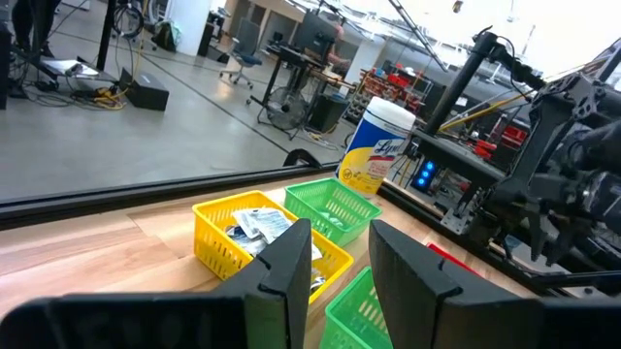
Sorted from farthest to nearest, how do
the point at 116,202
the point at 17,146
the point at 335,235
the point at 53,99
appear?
the point at 53,99 → the point at 17,146 → the point at 335,235 → the point at 116,202

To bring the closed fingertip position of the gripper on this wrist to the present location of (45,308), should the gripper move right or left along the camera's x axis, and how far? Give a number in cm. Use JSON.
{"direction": "left", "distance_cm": 4.0}

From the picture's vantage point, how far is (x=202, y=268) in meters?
0.352

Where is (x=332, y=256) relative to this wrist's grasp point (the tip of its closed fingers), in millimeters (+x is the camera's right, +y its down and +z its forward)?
(14, 80, 286)

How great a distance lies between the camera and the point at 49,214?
339 mm

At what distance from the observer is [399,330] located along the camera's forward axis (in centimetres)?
7.9

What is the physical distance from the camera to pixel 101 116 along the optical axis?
7.974 ft

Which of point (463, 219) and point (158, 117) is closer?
point (463, 219)

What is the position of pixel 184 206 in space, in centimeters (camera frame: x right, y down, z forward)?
(-18.1, 4.1, 44.2)

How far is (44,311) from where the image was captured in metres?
0.035

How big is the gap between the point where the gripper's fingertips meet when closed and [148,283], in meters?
0.279

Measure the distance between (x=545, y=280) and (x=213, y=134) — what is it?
8.899 ft

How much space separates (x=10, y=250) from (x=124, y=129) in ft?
8.019

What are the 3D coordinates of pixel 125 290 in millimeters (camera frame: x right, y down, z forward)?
(-177, 107, 294)

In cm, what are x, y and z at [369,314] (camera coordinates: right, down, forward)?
(6.4, 15.7, 35.9)

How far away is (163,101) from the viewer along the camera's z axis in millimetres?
2965

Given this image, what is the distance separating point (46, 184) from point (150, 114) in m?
1.370

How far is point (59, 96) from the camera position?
2.480 metres

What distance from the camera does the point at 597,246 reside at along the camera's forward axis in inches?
33.60

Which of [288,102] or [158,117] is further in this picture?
[288,102]

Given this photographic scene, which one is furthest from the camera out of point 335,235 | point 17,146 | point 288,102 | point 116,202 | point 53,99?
point 288,102

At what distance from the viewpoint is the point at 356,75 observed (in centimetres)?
472.2

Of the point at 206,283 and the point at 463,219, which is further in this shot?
the point at 463,219

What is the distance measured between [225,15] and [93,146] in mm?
3567

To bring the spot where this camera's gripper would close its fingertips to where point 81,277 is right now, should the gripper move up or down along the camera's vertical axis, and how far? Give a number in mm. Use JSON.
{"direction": "down", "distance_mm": 74}

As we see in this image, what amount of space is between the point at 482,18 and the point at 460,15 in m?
0.282

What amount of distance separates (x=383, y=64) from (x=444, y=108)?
3764mm
